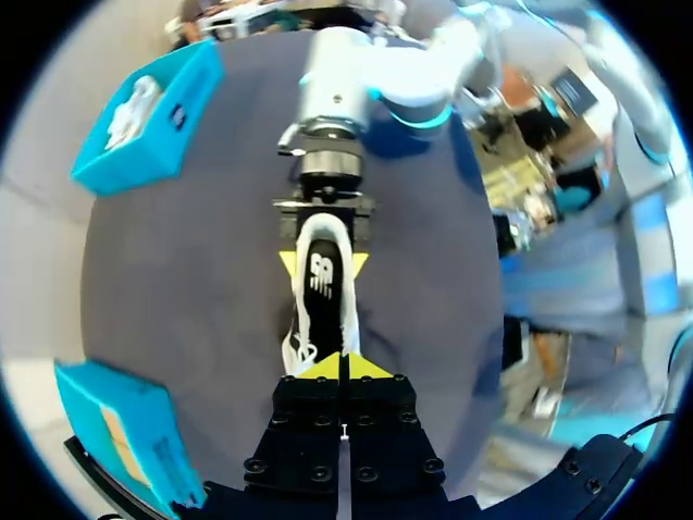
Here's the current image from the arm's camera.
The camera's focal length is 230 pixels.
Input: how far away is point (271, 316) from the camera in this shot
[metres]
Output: About 0.326 m
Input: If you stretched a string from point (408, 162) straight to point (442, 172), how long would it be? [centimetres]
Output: About 7.4 cm
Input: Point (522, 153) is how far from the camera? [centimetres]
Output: About 152.2 cm
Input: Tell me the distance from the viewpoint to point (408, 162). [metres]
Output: About 0.405 m
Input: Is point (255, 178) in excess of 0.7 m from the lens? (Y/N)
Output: N
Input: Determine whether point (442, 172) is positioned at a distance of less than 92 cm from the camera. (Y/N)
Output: Y
